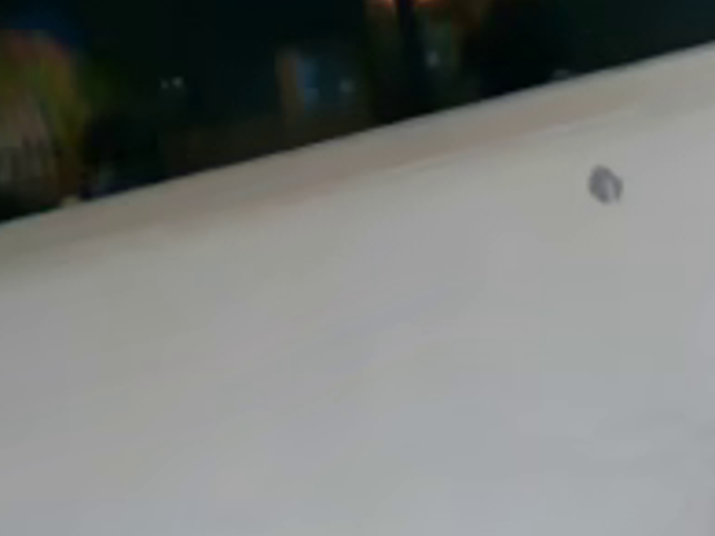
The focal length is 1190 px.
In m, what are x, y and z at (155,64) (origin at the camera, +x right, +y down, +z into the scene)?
(-0.116, -0.119, 0.701)

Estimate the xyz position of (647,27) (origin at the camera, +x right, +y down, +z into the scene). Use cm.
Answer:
(15.6, -12.9, 62.7)

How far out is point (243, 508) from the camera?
701 millimetres

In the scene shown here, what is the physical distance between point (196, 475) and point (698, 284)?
1.006ft

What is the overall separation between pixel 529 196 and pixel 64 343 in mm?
288

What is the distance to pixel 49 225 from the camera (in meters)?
0.71

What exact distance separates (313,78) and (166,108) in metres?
0.09

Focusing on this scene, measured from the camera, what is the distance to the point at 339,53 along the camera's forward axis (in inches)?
26.47

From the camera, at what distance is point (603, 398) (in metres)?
0.64

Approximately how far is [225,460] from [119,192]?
0.17 m

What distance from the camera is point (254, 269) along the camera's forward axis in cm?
68.3

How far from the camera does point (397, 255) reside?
26.06 inches

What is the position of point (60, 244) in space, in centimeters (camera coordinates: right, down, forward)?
(-17.2, -1.5, 71.2)

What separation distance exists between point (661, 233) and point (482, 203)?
9.8 centimetres

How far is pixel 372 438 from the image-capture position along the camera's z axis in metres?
0.68

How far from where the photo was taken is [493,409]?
2.159 feet

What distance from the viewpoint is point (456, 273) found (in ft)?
2.15

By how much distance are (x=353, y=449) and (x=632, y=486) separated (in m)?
0.16
